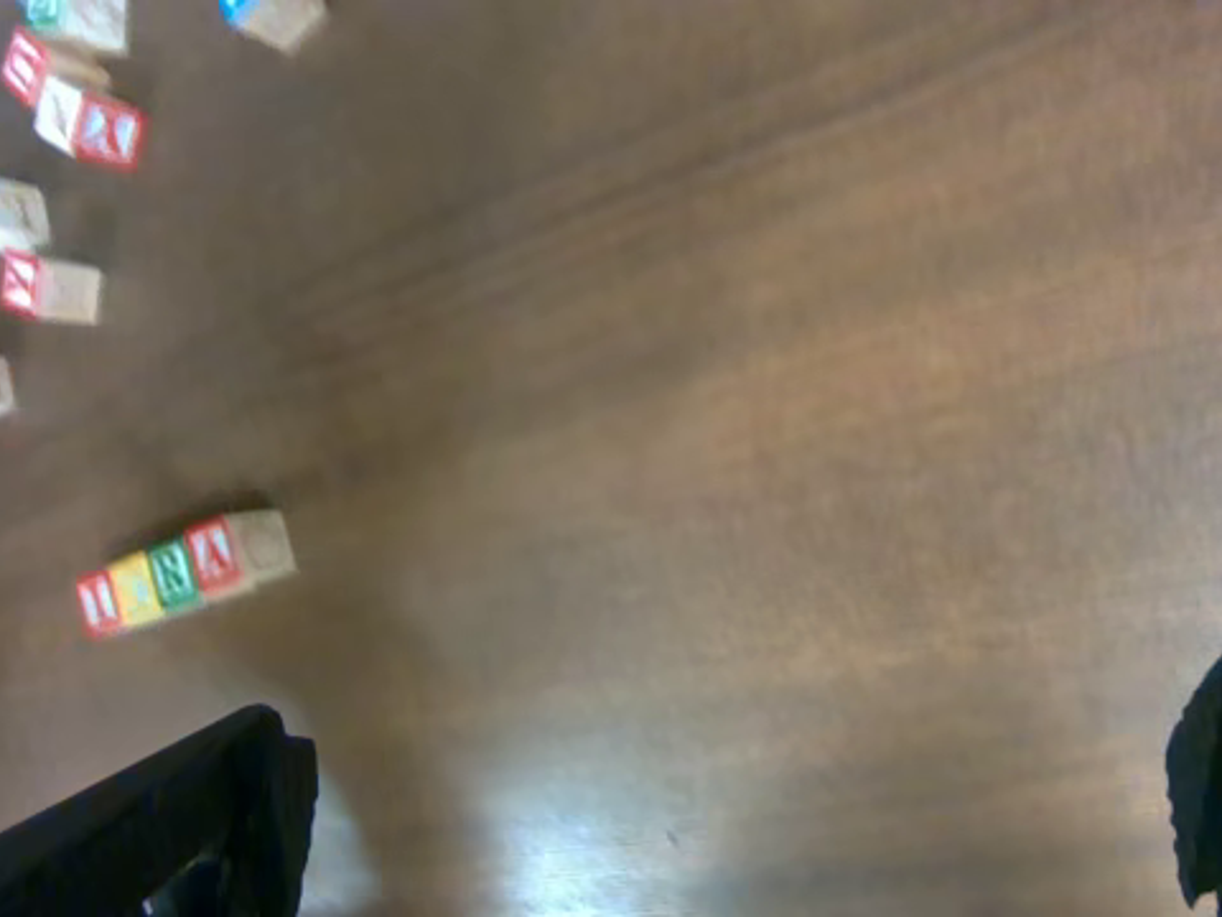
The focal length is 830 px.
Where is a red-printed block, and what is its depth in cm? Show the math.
Position in the image: (100, 602)
Edges: (92, 574), (107, 636)
Apparent size = sqrt((107 - 92)**2 + (636 - 574)**2) = 64 px
Actual size ~ 3.2 cm
Distance from the camera = focal length * actual size / apparent size = 830 * 3.2 / 64 = 41.5 cm
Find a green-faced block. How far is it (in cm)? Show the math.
Position in the image: (166, 559)
Edges: (164, 545), (183, 609)
Apparent size = sqrt((183 - 164)**2 + (609 - 545)**2) = 67 px
Actual size ~ 3.2 cm
Distance from the camera = focal length * actual size / apparent size = 830 * 3.2 / 67 = 39.6 cm
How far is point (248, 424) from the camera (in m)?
0.408
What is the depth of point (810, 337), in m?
0.296
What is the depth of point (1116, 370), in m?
0.259
